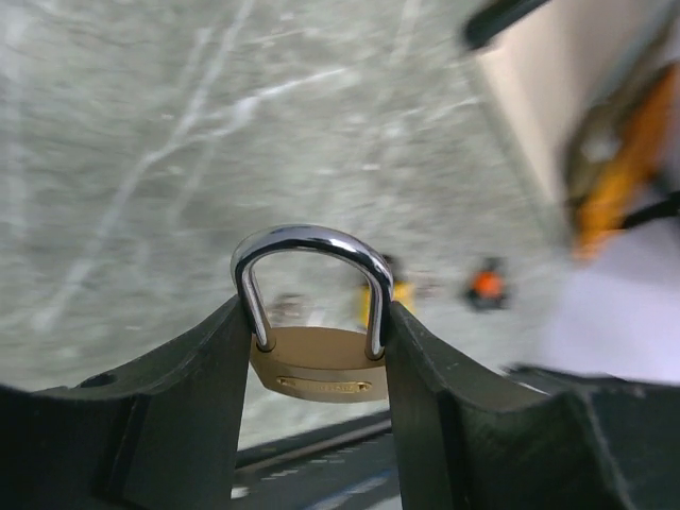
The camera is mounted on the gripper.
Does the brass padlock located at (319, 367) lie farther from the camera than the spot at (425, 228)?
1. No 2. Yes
1.
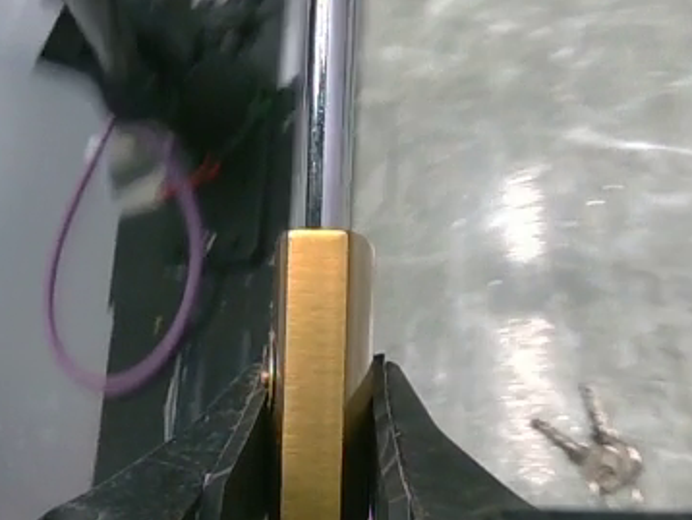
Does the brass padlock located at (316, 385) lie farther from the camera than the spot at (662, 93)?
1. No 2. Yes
1.
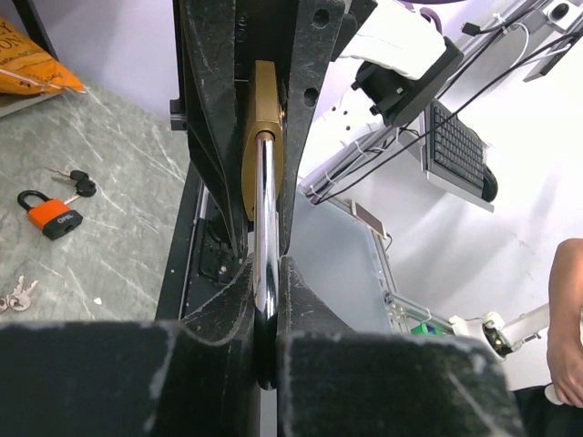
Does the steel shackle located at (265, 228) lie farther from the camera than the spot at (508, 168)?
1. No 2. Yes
1.
